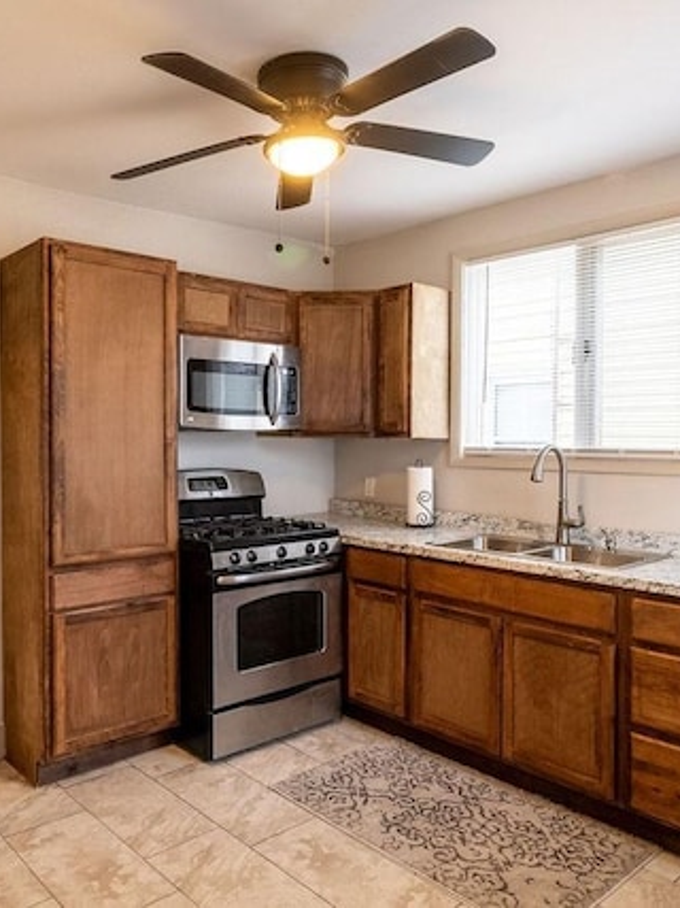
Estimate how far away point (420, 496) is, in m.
3.916
